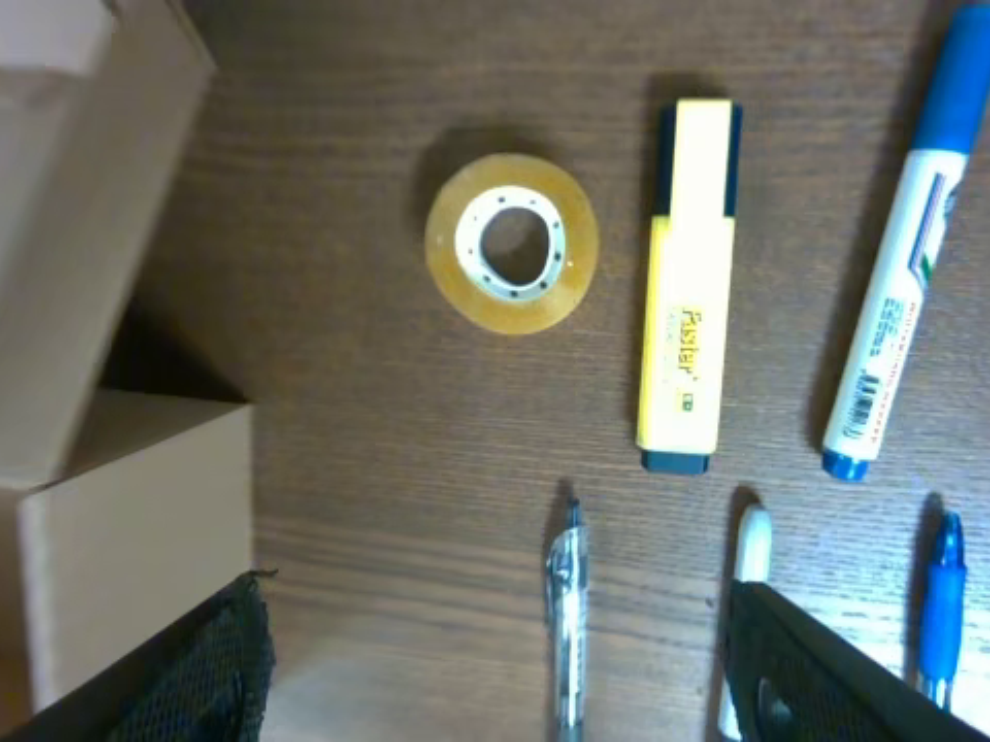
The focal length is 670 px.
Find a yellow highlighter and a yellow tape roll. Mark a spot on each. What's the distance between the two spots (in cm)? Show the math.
Yellow highlighter: at (694, 227), depth ≈ 20.4 cm
Yellow tape roll: at (504, 182), depth ≈ 20.8 cm
Gap in the image plane ≈ 6.0 cm
Depth gap = 20.8 - 20.4 = 0.4 cm
Straight-line distance = sqrt(gap in the image plane^2 + depth gap^2) = sqrt(6.0^2 + 0.4^2) = 6.0 cm
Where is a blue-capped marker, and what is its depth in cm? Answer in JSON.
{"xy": [976, 38], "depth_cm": 18.3}
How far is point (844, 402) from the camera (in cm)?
21.0
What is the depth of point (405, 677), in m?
0.271
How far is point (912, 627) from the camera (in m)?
0.231
